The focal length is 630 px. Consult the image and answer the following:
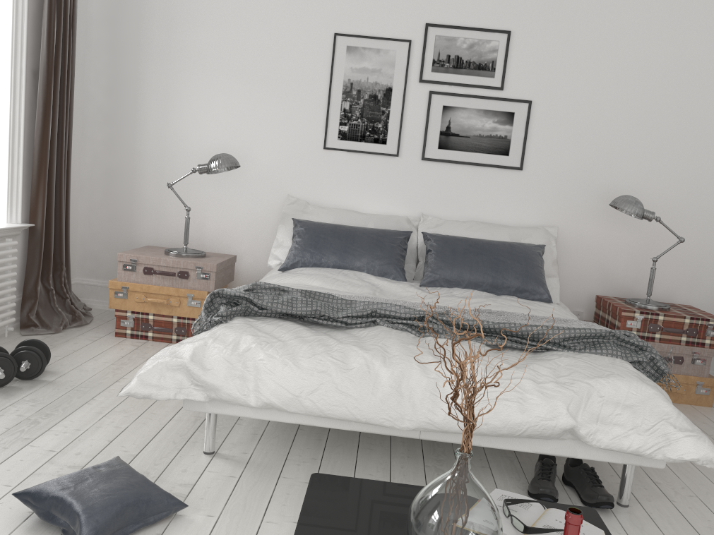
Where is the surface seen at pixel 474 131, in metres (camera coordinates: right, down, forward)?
(0.84, -0.97, 4.45)

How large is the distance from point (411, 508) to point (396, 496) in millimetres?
344

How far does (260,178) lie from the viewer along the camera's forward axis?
181 inches

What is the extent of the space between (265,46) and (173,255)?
1.64 meters

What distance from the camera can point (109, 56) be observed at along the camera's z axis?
4.54 m

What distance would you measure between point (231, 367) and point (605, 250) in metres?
3.16

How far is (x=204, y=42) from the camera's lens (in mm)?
4486

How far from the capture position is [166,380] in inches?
92.0

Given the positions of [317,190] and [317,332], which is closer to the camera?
[317,332]

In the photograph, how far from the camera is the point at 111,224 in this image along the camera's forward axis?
185 inches

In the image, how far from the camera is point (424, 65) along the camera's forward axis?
4.41 m

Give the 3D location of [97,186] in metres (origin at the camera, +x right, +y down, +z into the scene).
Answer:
(-1.94, -0.60, 4.67)

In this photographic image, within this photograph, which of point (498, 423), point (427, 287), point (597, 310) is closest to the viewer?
point (498, 423)

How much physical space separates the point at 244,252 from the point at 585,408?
296cm

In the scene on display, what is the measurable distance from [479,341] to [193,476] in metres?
1.29

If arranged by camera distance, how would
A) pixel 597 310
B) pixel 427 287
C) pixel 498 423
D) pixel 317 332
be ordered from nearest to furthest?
pixel 498 423 → pixel 317 332 → pixel 427 287 → pixel 597 310

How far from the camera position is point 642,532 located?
2294 mm

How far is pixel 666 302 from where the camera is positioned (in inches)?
179

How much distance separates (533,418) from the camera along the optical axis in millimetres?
2259

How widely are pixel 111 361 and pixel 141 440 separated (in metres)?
1.10

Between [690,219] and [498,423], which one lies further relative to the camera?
[690,219]

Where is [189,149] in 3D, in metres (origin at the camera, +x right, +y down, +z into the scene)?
(-1.23, -0.87, 4.59)

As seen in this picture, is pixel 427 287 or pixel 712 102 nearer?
pixel 427 287
